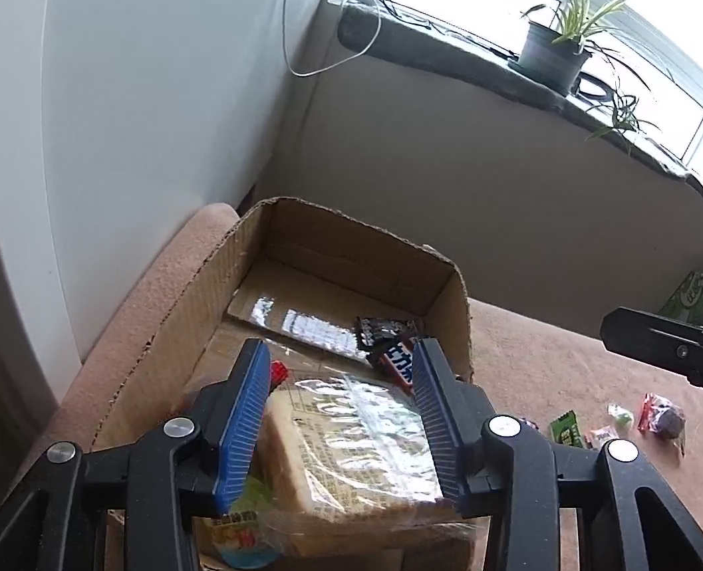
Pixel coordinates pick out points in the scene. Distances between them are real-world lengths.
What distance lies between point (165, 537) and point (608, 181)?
91.2 centimetres

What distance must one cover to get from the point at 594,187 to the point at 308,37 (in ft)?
2.103

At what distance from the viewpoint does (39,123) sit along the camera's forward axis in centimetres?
11.3

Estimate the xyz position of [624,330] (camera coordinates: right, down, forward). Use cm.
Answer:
(11.0, 2.1, 13.9)

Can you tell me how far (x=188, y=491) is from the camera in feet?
0.217

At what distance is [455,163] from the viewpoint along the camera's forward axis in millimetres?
737

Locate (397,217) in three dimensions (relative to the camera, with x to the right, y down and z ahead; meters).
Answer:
(0.094, -0.138, 0.824)

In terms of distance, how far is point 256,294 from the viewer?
0.307 meters

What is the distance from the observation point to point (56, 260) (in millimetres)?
168

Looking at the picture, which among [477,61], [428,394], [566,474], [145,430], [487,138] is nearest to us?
[566,474]

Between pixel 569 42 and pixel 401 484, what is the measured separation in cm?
81.4

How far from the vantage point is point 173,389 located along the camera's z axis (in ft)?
0.707

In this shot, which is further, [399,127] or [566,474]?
[399,127]

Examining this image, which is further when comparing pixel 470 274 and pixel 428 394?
pixel 470 274

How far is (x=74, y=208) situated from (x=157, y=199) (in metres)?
0.115

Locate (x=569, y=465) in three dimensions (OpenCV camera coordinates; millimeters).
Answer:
(45, 39, 71)

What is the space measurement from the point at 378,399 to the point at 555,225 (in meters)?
0.743

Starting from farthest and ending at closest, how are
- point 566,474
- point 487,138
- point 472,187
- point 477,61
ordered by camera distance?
point 472,187, point 487,138, point 477,61, point 566,474

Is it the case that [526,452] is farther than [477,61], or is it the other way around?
[477,61]

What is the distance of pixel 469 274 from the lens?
0.893m

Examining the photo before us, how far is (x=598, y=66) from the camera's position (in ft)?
3.499

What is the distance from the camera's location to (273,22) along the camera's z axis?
38.2 centimetres

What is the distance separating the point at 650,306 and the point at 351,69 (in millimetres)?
996
